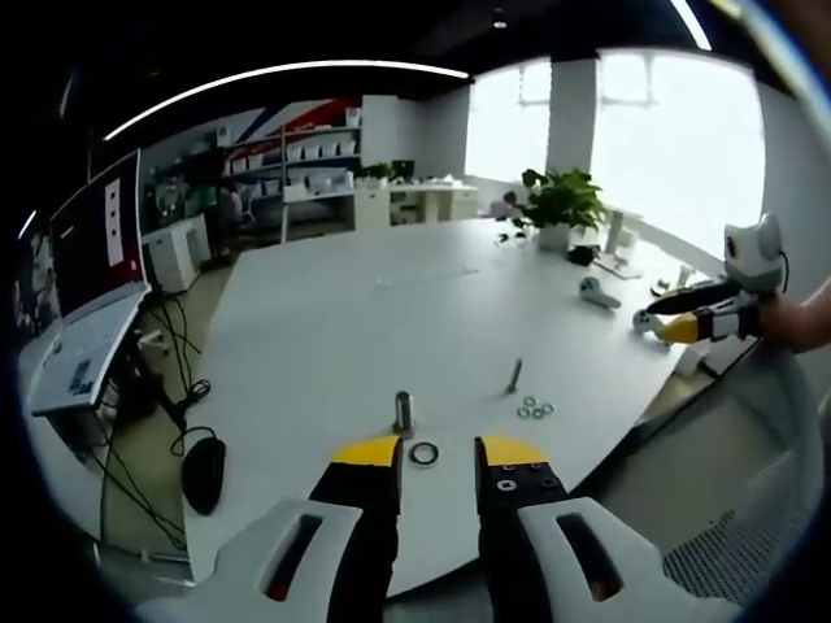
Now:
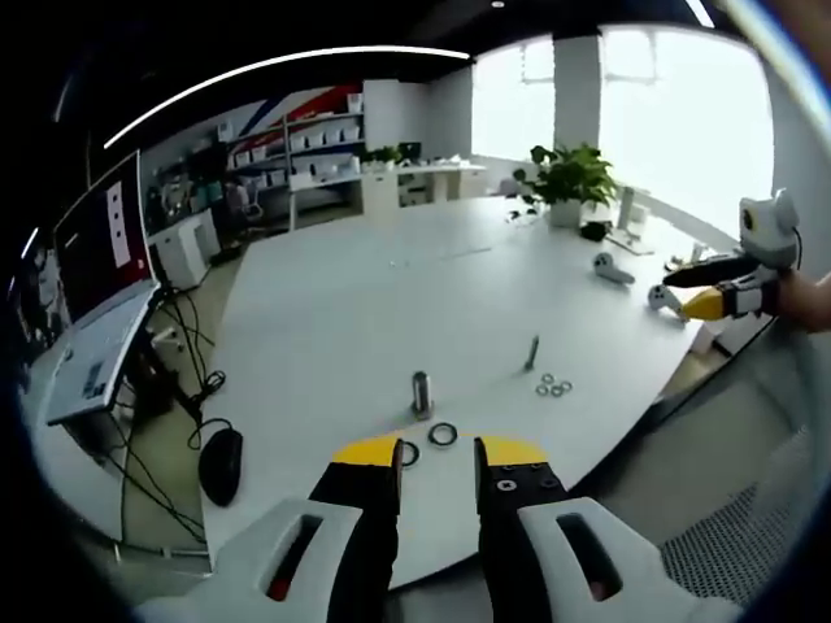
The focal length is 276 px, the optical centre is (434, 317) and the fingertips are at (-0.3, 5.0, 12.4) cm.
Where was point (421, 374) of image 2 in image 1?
[404, 394]
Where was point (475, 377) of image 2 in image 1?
[458, 398]
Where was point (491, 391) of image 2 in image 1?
[473, 412]
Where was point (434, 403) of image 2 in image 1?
[416, 422]
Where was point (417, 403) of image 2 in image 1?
[399, 421]
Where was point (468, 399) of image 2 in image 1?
[450, 419]
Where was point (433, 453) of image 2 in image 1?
[414, 472]
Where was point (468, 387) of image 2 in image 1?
[450, 407]
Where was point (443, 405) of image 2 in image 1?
[425, 425]
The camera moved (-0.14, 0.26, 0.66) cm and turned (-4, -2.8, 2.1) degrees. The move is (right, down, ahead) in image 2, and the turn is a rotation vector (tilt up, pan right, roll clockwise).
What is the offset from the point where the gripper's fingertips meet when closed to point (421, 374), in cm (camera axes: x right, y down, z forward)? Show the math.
In image 1: (404, 394)
Lens distortion: small
Without the rotation = (404, 394) rotated by (4, 2.8, -2.1) degrees = (420, 374)
Disparity in x = 420 - 421 = -1 px, too small to triangulate
Estimated depth ≈ 30.0 cm
Right of the camera = (x - centre x) × depth / focal length = (421 - 434) × 30.0 / 276 = -1.4 cm
Down from the camera = (y - centre y) × depth / focal length = (374 - 317) × 30.0 / 276 = 6.2 cm
From the fingertips = (right, down, depth) - fingertips = (-1.4, 6.2, 30.0) - (-0.3, 5.0, 12.4) = (-1.1, 1.2, 17.6) cm
If I closed now, would that point be between the fingertips? no
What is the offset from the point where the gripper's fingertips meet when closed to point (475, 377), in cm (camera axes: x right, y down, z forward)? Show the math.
In image 1: (458, 398)
Lens distortion: small
Without the rotation = (458, 398) rotated by (4, 2.8, -2.1) degrees = (474, 377)
Disparity in x = 474 - 475 = -1 px, too small to triangulate
Estimated depth ≈ 38.1 cm
Right of the camera ≈ 5.8 cm
Down from the camera ≈ 8.4 cm
From the fingertips = (right, down, depth) - fingertips = (5.8, 8.4, 38.1) - (-0.3, 5.0, 12.4) = (6.1, 3.4, 25.7) cm
If I closed now, would that point be between the fingertips? no
